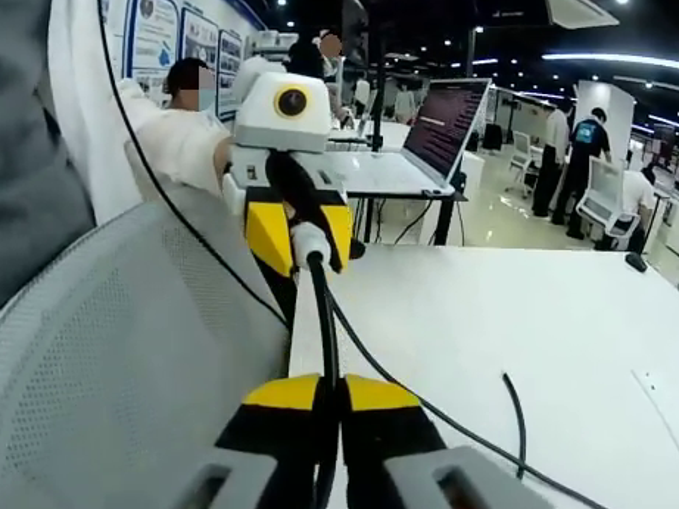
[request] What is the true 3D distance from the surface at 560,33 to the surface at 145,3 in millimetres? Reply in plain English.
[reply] approx 4976 millimetres
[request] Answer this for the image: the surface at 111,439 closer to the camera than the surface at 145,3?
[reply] yes
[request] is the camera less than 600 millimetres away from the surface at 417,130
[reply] no
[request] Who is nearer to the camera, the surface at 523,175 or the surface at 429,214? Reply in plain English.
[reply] Going with the surface at 429,214.
